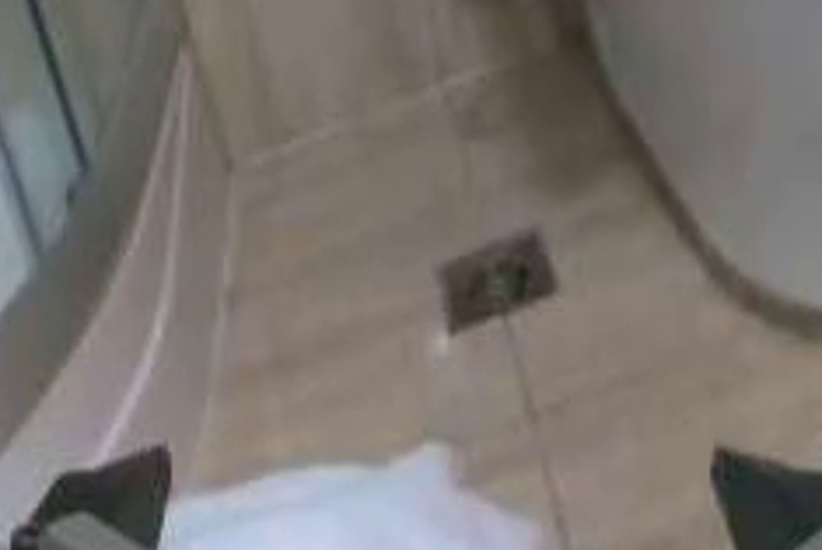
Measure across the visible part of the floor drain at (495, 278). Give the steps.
Physical span ≈ 10.2 cm
Edges: (441, 300), (549, 258)
Apparent span = √((549 − 441)² + (300 − 258)²) = 116 px
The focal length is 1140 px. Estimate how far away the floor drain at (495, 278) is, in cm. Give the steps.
Distance = focal length × physical span / apparent span = 1140 × 10.2 / 116 = 100.2 cm
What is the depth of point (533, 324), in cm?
96.8
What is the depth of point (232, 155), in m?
1.37
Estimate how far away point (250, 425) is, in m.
0.99
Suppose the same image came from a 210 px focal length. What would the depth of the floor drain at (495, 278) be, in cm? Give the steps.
Distance = focal length × physical span / apparent span = 210 × 10.2 / 116 = 18.5 cm
